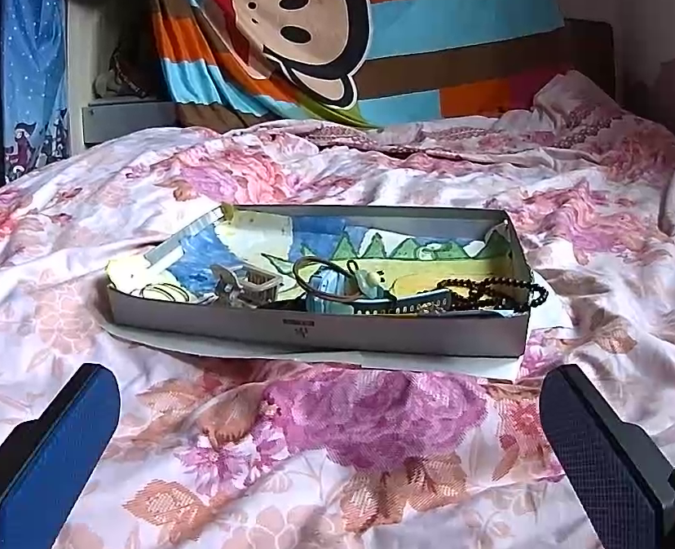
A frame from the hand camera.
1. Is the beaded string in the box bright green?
No, it's dark, nearly black.
2. Depth to the spot at [151, 15], please. Measure in centimetres. Digits only.
146.6
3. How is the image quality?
The photo is reasonably clear and daylit, though a little soft and grainy.
4. what depth is the floral bedspread @ [323, 490] at
Measure in centimetres. Digits only.
24.9
5. how far away is the spot at [0, 119] from the camera in this shot
Measure in centimetres. Digits only.
107.2
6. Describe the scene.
A shallow box holding beads and small trinkets sits on a bed with a floral cover. Behind it hangs a colourful striped cloth with a cartoon face. Two dark blue gripper jaws show at the lower edges of the view.
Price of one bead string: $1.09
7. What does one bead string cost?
One bead string costs $1.09.
8. How do the shallow grey jewelry tray @ [323, 330] and the spot at [335, 195] compare, which is closer to the camera?
shallow grey jewelry tray @ [323, 330]
